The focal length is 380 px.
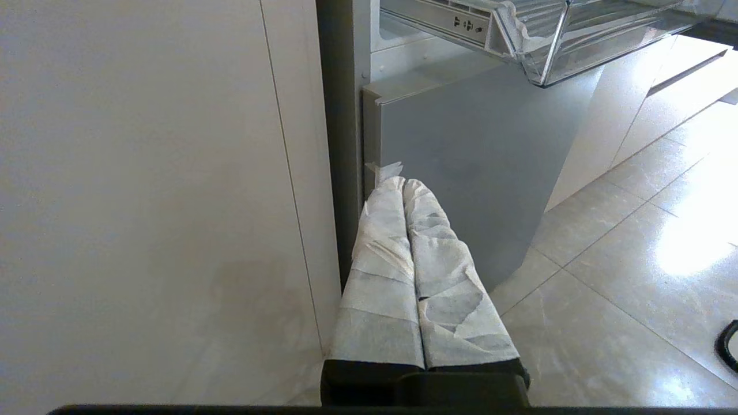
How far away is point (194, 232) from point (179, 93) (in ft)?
0.703

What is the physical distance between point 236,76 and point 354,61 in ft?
0.595

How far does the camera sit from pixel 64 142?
400mm

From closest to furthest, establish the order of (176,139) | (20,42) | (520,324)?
(20,42) < (176,139) < (520,324)

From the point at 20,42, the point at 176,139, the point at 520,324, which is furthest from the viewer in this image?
the point at 520,324

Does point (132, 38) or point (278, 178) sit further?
point (278, 178)

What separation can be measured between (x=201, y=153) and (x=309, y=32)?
218 millimetres

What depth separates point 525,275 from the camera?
1.450 meters

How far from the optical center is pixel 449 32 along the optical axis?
0.489m

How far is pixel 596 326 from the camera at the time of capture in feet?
4.274

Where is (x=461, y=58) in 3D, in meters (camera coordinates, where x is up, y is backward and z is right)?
(0.275, -0.675, 0.167)

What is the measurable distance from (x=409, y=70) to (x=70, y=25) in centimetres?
45.9

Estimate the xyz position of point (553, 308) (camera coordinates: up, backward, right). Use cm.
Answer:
(-35.2, -136.0, 67.2)

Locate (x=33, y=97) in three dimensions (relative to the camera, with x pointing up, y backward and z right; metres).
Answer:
(0.111, -0.365, -0.326)

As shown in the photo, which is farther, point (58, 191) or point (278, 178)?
point (278, 178)

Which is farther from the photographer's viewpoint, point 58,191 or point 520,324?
point 520,324

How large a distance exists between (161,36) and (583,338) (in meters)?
1.448

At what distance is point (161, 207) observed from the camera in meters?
0.509

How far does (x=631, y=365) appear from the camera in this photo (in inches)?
47.43

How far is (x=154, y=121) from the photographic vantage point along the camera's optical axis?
44.4cm

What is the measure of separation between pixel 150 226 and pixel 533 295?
1.298 meters

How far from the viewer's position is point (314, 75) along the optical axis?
55.2 centimetres

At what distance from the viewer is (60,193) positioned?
1.393 ft
